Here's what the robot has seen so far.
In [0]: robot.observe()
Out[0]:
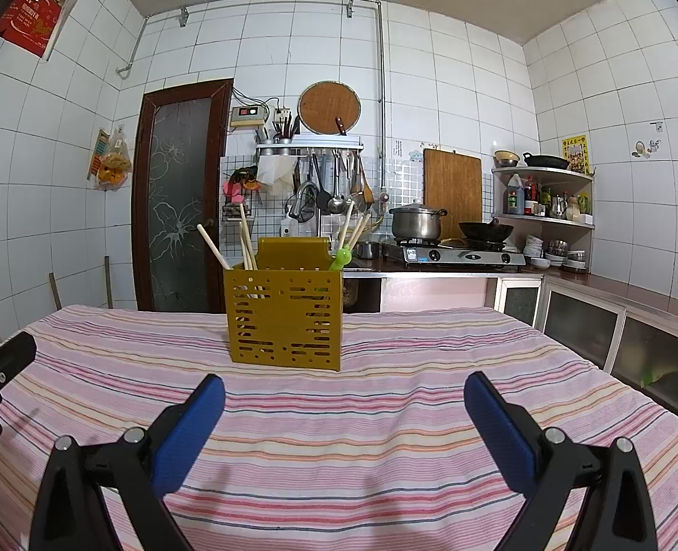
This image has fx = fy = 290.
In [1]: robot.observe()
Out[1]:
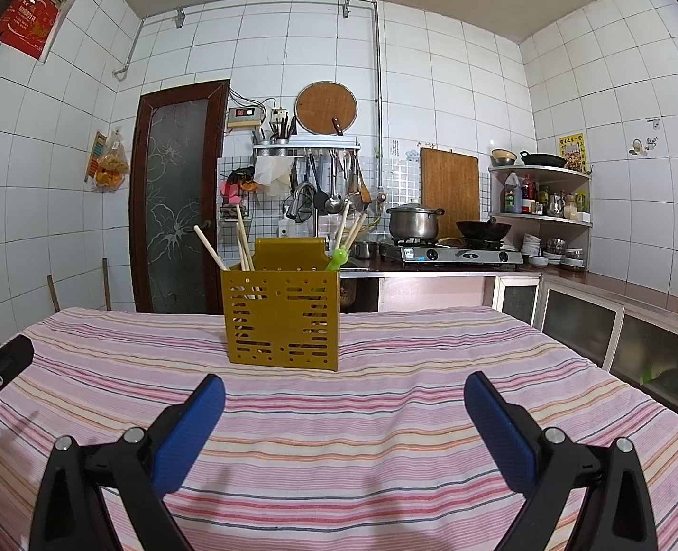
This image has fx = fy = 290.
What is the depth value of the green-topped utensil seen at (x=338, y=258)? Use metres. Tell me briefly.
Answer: About 0.34 m from the camera.
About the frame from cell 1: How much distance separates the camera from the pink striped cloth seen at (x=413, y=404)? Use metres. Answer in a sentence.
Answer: Its depth is about 0.27 m.
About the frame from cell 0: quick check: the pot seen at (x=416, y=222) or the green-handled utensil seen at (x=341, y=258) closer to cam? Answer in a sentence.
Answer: That would be the green-handled utensil.
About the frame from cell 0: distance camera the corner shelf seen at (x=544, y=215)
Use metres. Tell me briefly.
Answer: About 1.49 m from the camera.
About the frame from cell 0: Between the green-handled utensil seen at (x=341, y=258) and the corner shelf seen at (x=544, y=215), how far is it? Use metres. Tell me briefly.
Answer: About 1.77 m, straight-line.
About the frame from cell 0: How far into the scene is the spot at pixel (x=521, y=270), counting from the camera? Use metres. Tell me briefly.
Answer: Depth: 1.35 m.
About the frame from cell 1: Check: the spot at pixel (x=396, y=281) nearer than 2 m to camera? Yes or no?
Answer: yes
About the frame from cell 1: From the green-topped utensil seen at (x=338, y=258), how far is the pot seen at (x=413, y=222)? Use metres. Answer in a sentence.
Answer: The distance is about 1.06 m.
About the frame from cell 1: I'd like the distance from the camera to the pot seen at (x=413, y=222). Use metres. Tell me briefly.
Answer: Roughly 1.32 m from the viewpoint.
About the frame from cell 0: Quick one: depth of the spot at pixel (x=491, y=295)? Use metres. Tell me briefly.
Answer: Estimated at 1.27 m.
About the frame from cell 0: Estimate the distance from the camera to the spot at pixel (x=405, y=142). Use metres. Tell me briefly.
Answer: Estimated at 1.64 m.
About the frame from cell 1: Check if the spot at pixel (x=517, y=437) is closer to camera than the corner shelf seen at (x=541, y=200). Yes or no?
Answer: yes
